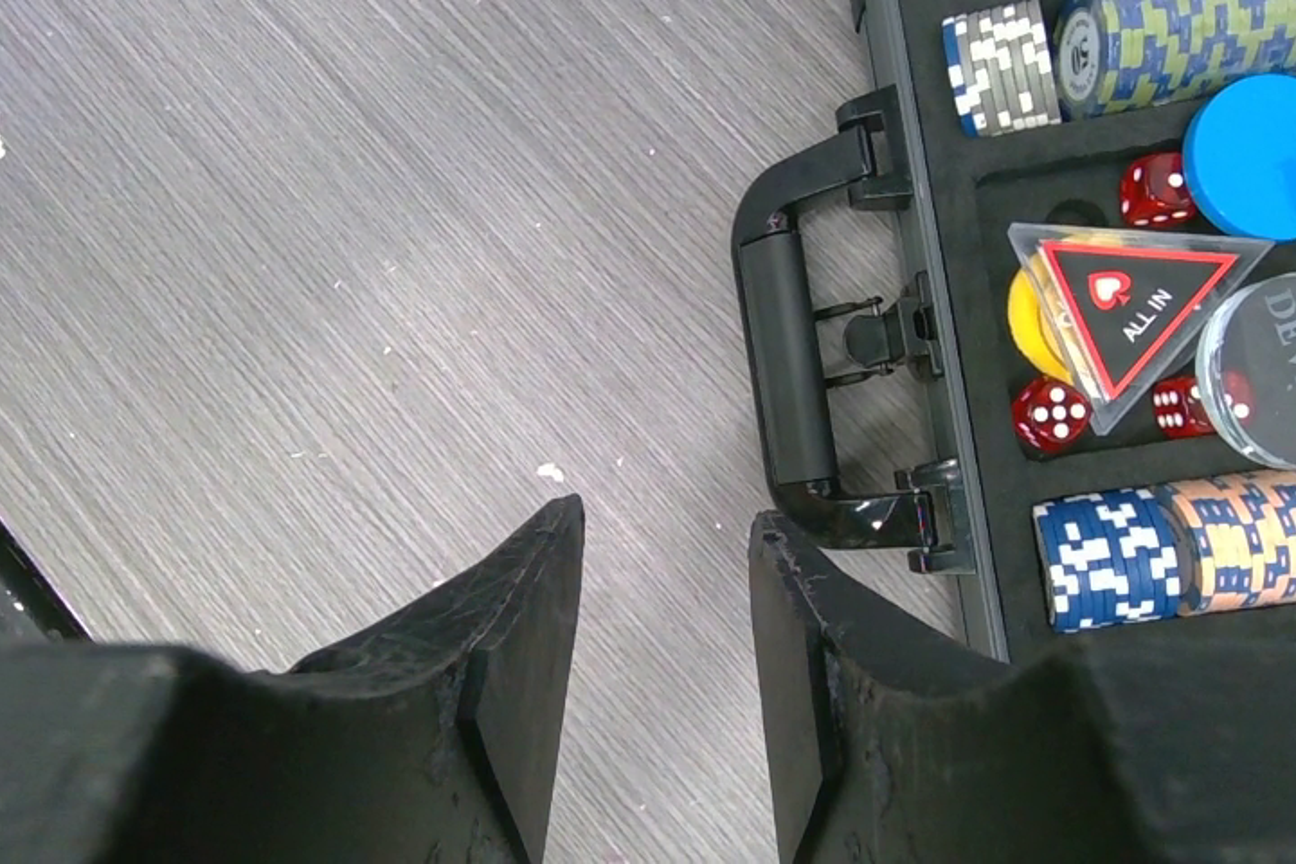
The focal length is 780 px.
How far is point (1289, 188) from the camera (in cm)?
22.7
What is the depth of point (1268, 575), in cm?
21.7
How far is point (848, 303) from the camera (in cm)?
27.4
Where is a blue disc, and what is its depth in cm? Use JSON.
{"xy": [1253, 184], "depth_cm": 22.7}
